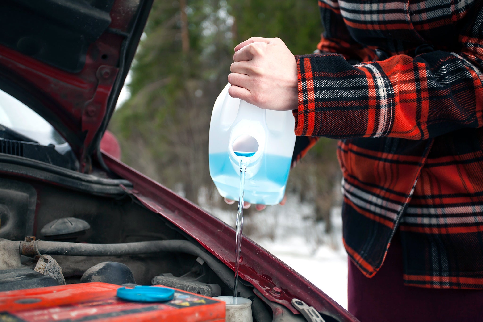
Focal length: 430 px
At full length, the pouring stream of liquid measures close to 210 mm.
